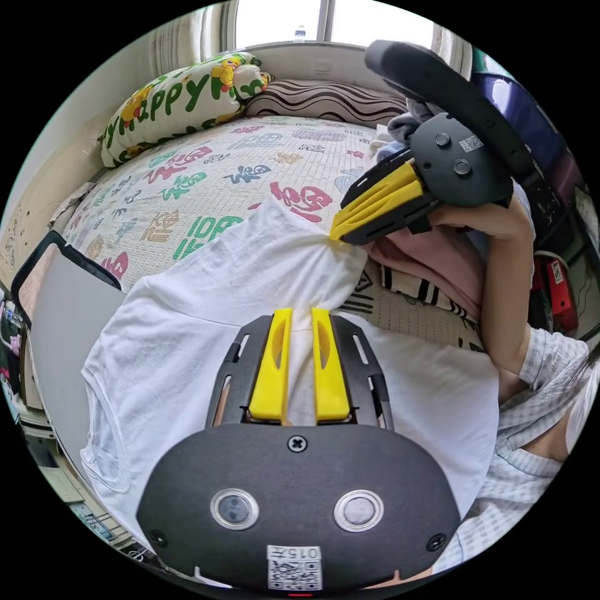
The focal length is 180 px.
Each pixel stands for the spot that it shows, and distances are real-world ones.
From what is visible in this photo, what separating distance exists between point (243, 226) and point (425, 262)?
252 mm

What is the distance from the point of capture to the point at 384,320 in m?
0.191

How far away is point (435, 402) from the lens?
0.139 meters

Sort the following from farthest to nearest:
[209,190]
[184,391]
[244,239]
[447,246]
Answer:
[209,190], [244,239], [447,246], [184,391]

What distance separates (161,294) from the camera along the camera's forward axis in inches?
6.71

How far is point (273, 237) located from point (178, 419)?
23.4 cm

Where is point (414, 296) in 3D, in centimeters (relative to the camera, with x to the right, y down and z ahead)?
(14.4, -1.3, 19.9)

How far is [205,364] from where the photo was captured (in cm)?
14.7

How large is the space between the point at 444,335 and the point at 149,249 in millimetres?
465

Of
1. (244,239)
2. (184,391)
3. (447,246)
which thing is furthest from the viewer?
(244,239)

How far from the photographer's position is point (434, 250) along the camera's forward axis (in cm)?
17.3

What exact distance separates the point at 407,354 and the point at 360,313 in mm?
69

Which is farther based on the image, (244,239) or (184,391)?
(244,239)

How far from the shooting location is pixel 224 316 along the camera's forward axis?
0.171 meters

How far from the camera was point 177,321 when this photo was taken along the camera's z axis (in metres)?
0.160

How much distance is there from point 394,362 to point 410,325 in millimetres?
59

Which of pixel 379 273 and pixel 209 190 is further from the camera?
pixel 209 190

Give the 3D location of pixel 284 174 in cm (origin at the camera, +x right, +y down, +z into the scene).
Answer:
(-3.6, -26.6, 29.6)

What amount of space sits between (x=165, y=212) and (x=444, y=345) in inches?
20.04

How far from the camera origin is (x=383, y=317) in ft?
0.633

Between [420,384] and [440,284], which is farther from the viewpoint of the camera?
[440,284]

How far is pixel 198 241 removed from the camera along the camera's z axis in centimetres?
23.0

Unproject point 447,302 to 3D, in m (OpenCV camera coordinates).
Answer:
(0.198, -0.006, 0.192)
